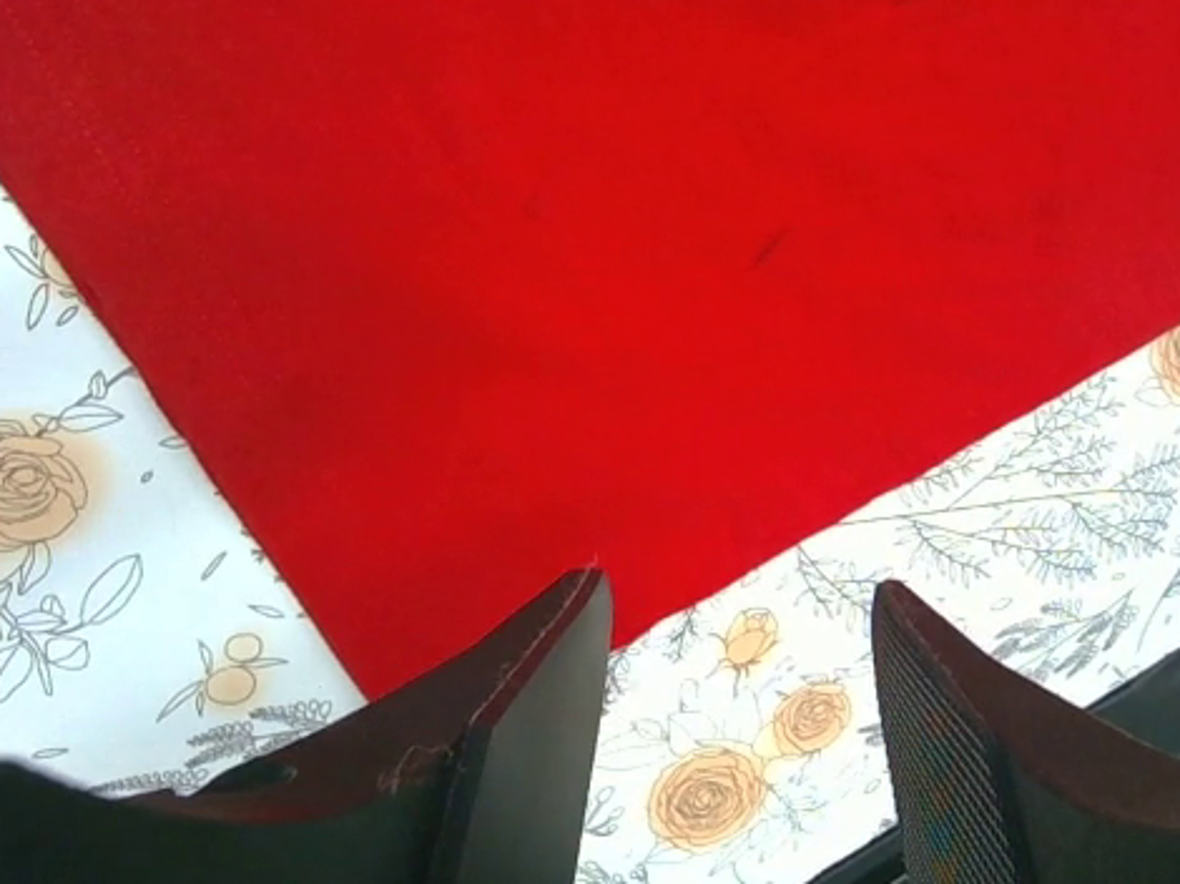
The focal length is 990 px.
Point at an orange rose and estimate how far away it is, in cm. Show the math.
Location: (706, 794)
Opposite edges: (657, 831), (761, 761)
Span in the image = √((761 − 657)² + (831 − 761)²) = 125 px
True span ≈ 3.9 cm
Depth = focal length × true span / span in the image = 990 × 3.9 / 125 = 30.9 cm
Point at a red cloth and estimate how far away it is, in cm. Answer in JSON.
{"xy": [551, 217], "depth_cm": 23.3}
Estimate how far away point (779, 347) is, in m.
0.27
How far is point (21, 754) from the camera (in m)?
0.23
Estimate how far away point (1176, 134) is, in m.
0.29
